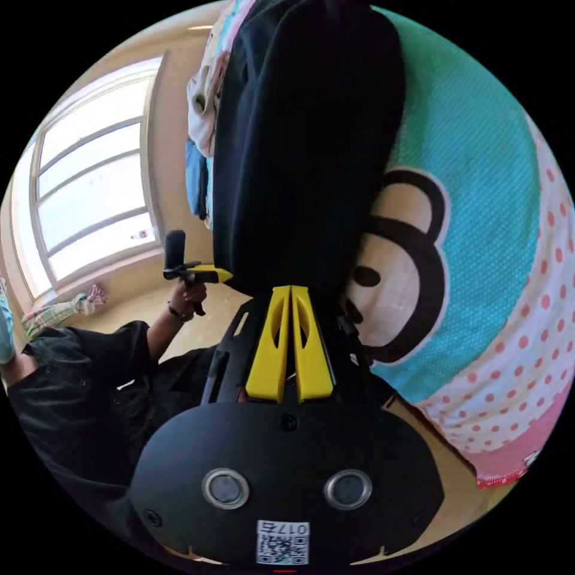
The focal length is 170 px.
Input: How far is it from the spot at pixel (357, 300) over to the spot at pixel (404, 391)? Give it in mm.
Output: 96 millimeters
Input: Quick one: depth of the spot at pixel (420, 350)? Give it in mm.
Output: 97 millimeters
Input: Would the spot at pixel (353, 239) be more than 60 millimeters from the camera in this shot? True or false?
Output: true
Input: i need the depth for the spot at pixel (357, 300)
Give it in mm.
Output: 135 millimeters
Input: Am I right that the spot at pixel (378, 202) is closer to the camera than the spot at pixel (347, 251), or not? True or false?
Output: true
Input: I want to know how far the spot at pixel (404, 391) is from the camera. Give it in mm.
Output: 115 millimeters
